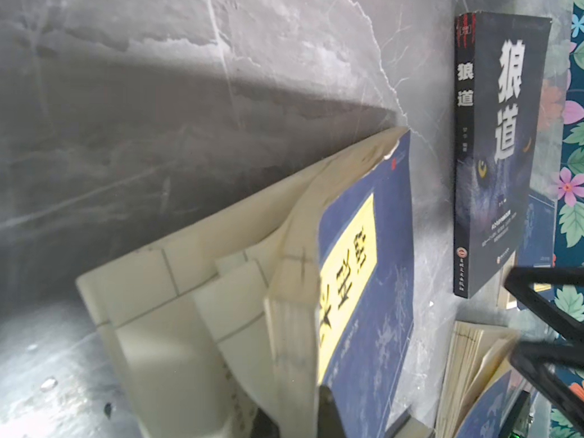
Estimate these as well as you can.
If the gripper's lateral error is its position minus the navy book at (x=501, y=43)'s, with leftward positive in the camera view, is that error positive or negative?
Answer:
positive
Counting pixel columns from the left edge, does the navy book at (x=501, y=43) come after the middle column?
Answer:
yes
